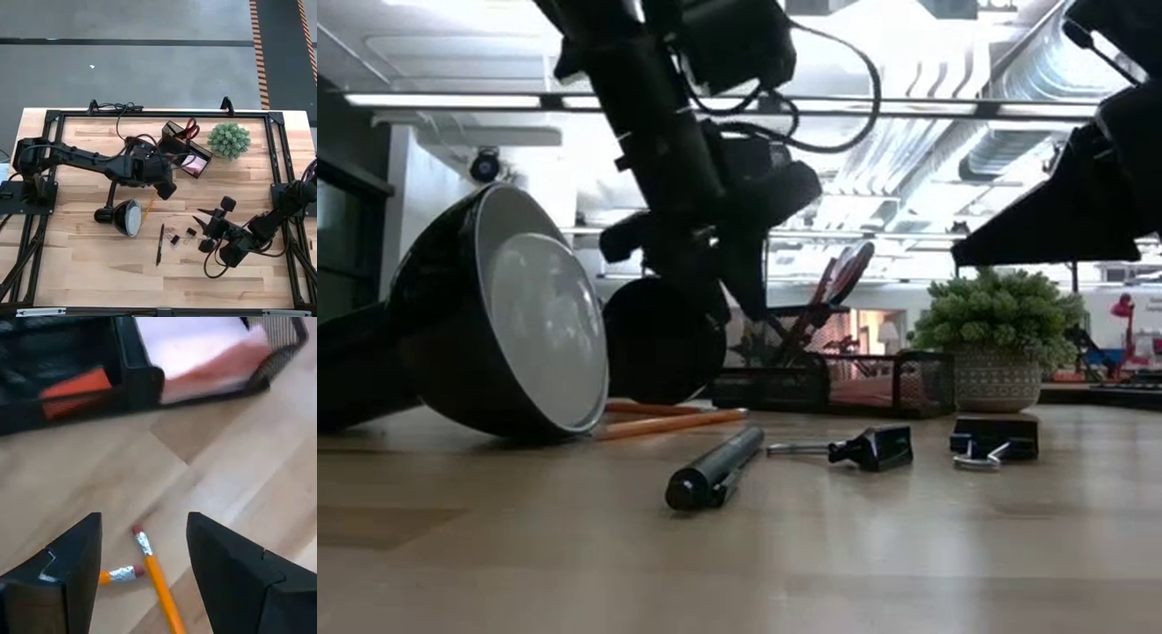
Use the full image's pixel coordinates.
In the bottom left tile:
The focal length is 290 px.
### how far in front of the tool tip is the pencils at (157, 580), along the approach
Around 43 millimetres to go.

